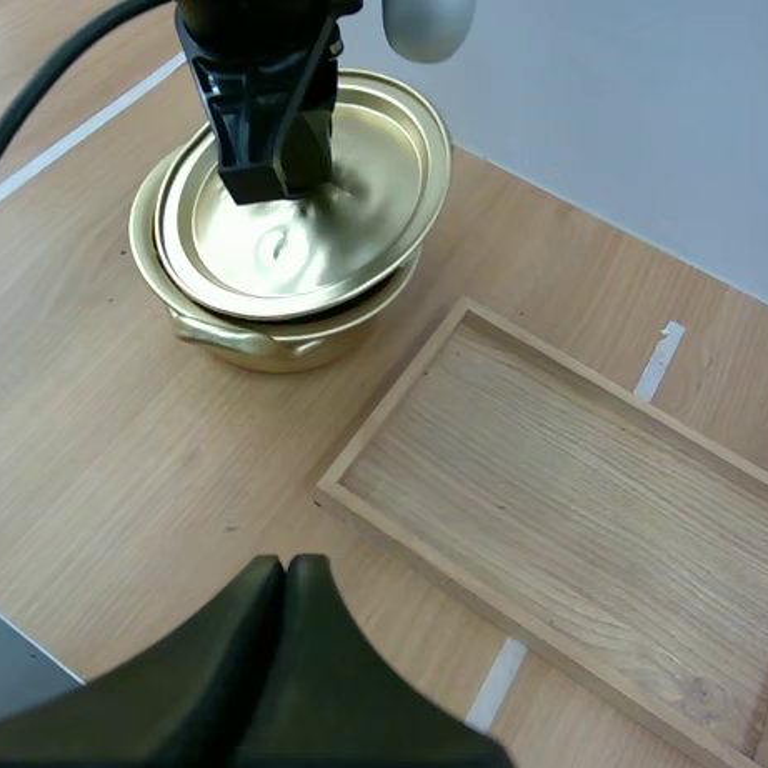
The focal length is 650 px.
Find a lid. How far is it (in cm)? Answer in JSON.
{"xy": [285, 259], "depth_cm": 34.7}
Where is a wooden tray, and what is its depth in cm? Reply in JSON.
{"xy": [655, 565], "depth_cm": 35.7}
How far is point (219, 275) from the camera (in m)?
0.347
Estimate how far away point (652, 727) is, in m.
0.318
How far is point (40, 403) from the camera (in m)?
0.379
